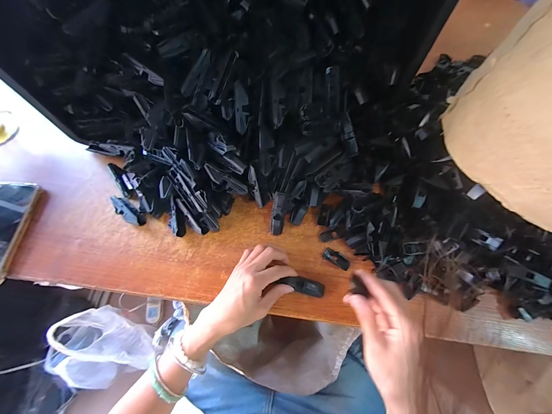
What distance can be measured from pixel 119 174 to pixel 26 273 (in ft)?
0.667

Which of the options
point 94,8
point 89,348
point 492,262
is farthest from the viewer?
point 89,348

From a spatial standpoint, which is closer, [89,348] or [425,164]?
[425,164]

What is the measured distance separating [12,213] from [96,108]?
22.6 centimetres

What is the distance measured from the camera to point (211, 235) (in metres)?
0.381

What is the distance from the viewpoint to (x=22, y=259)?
368 millimetres

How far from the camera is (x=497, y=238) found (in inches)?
12.64

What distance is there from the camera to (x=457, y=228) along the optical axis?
33.4 cm

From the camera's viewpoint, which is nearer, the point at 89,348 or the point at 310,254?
the point at 310,254

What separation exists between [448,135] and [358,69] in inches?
6.64

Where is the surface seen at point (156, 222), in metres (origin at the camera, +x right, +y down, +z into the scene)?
(-0.200, 0.027, 0.393)

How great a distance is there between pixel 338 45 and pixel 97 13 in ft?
1.086

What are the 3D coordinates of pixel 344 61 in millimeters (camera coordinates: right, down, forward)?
(103, -220, 353)

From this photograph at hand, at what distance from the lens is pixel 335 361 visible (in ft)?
1.263

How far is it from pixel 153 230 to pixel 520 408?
888 millimetres

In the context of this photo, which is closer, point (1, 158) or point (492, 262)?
point (492, 262)

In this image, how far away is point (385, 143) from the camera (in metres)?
0.394

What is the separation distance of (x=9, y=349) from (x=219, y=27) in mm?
1048

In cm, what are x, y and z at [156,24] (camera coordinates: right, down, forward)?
(-17.2, -26.3, 33.6)

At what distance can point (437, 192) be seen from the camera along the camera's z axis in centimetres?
36.0

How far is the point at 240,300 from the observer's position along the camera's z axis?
291mm

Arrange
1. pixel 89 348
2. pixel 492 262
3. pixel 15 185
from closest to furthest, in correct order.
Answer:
1. pixel 492 262
2. pixel 15 185
3. pixel 89 348

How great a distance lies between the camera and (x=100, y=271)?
1.185ft
